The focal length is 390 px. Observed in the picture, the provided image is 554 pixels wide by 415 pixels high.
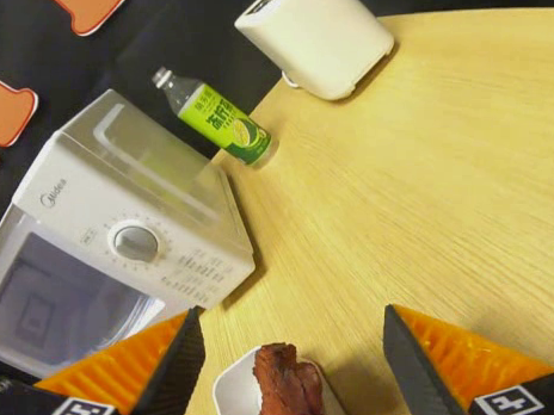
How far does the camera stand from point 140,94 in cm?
70.2

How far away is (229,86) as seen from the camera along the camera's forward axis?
74.8cm

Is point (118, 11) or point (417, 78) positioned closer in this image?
point (417, 78)

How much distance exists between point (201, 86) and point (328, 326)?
1.203 feet

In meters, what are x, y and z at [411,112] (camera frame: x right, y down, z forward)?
(0.130, -0.100, 0.336)

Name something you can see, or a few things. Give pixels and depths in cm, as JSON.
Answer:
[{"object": "toaster", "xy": [313, 26], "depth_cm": 36.9}, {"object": "microwave oven", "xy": [112, 245], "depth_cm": 30.0}, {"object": "green bottle", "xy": [215, 117], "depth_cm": 47.0}]

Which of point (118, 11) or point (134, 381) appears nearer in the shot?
point (134, 381)

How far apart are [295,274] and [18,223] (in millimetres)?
264

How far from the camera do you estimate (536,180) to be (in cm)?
19.4

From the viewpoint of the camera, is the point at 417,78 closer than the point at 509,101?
No

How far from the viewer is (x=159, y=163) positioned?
1.279ft

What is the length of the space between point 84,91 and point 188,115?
0.365 metres

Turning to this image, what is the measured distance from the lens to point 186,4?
637 millimetres

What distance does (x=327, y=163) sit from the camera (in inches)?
15.74

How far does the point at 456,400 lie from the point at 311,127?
438mm

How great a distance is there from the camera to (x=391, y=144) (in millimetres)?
334

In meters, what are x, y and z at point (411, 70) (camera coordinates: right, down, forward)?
(0.150, -0.167, 0.371)

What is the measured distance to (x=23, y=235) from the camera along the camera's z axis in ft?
1.005
